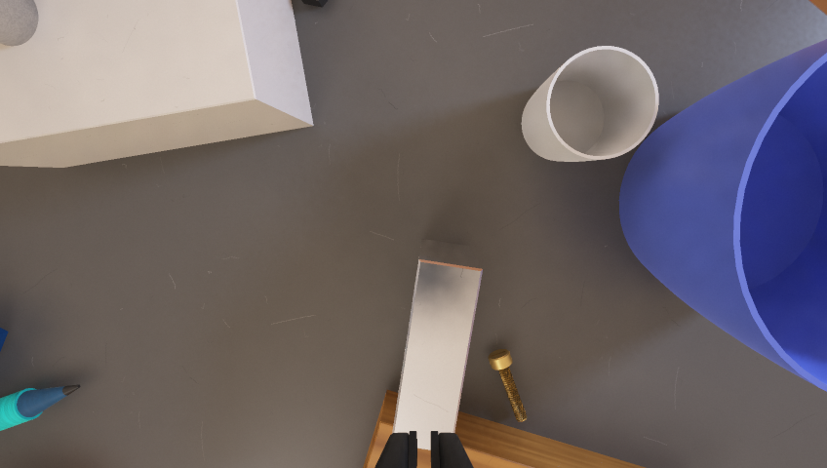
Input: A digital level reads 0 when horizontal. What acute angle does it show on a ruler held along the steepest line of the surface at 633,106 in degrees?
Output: 89°
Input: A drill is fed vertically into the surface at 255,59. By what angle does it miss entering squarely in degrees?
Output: 90°
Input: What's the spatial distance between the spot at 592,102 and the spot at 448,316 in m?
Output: 0.124 m
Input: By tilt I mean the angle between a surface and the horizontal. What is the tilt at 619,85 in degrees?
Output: 89°
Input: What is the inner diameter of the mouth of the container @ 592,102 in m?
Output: 0.039 m
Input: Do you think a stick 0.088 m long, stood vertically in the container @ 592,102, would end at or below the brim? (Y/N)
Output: N
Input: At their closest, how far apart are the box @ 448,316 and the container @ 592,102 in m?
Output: 0.055 m
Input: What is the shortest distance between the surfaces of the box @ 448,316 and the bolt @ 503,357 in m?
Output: 0.019 m
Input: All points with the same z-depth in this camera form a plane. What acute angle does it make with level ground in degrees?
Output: 7°
